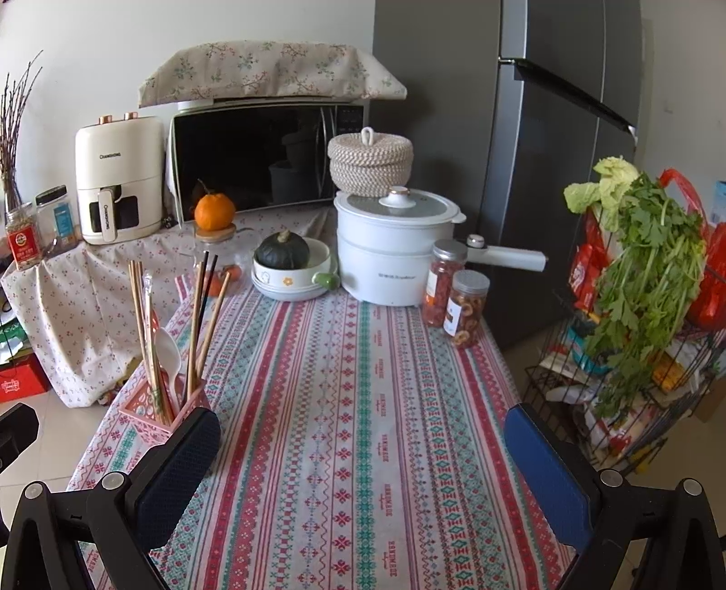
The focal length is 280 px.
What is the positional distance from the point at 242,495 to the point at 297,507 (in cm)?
6.2

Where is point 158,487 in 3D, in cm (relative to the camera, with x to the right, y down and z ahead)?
(-5.4, 4.7, 6.6)

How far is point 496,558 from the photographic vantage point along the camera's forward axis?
0.251 metres

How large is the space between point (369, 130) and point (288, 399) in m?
0.534

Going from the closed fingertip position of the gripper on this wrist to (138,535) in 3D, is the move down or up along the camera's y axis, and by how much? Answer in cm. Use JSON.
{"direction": "down", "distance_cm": 1.9}

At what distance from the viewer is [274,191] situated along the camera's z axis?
75.1 cm

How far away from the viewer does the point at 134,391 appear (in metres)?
0.293

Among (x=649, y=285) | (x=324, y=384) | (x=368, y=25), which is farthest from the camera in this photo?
(x=368, y=25)

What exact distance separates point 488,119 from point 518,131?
0.288 ft

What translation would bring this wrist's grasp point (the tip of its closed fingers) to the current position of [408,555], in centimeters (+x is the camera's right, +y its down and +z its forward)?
(4.2, 20.9, 13.4)

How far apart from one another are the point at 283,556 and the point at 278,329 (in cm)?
38.0

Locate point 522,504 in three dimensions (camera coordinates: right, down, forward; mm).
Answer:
(180, 226, 304)

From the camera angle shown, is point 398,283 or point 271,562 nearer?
point 271,562

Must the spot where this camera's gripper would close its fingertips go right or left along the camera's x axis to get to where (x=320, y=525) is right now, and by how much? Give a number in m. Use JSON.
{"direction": "left", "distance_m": 0.047}

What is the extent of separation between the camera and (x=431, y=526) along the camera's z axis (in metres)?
0.293

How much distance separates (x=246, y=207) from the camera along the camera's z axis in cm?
73.2

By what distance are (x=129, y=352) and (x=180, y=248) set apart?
11.48 inches

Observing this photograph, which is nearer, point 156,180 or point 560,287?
point 156,180

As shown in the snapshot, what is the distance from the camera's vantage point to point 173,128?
0.543m

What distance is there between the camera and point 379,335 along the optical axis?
574 mm

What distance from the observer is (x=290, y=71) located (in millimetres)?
587

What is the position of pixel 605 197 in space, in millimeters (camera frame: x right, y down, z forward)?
(326, -147, 354)

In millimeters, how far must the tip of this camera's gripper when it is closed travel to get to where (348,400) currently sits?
334

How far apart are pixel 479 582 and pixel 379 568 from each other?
0.101 meters

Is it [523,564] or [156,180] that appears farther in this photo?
[156,180]

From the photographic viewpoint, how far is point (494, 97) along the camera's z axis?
60.1 cm

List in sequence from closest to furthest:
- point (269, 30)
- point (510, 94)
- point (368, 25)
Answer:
point (510, 94) < point (269, 30) < point (368, 25)
